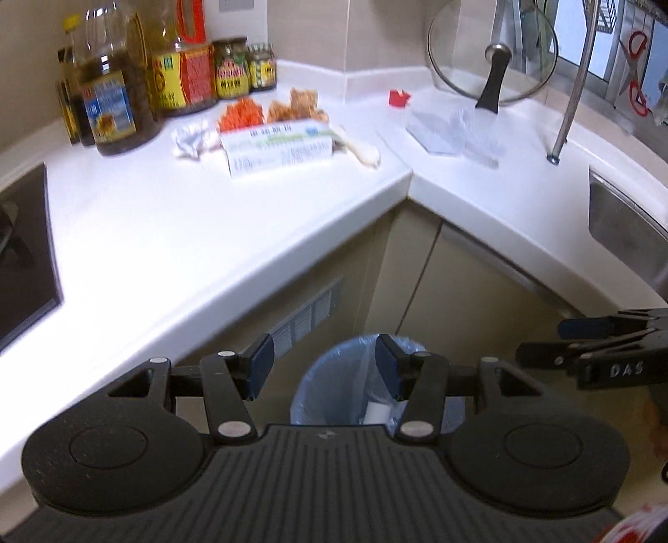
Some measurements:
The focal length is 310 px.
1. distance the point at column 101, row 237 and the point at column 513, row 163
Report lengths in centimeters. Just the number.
55.5
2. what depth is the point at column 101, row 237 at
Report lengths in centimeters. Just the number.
25.2
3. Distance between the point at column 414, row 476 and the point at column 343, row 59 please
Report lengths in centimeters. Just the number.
56.6
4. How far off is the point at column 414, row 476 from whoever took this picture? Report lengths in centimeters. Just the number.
4.5
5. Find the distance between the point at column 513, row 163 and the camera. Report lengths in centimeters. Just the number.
40.6
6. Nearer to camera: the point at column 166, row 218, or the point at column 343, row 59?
point at column 166, row 218
